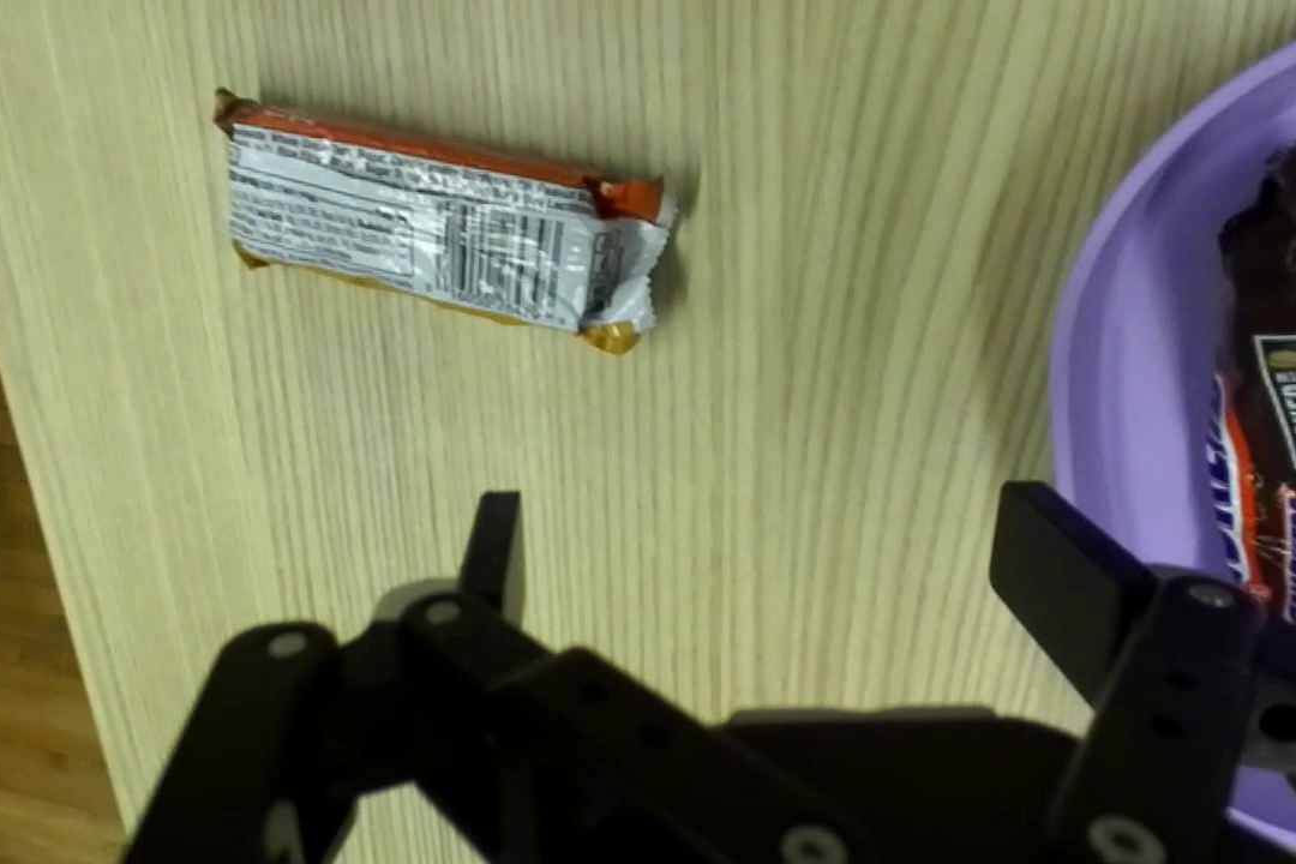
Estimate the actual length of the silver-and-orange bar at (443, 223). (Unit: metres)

approx. 0.110m

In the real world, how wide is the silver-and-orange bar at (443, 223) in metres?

approx. 0.038m

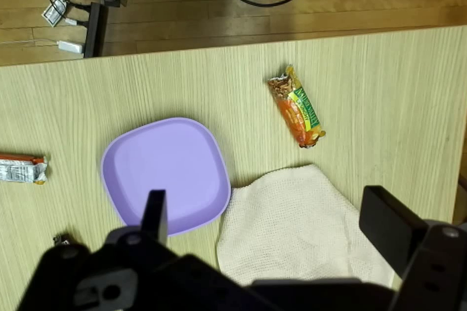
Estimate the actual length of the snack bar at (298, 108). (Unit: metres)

approx. 0.119m

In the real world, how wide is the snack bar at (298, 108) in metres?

approx. 0.044m

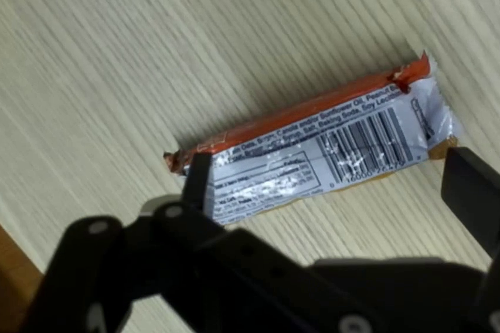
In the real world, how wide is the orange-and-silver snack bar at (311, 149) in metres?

approx. 0.039m

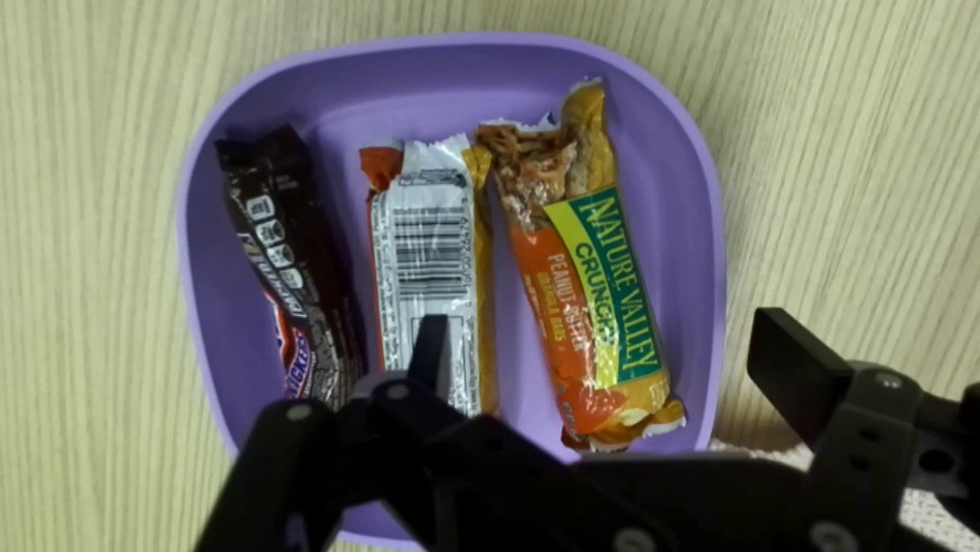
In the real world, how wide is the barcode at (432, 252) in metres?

approx. 0.023m

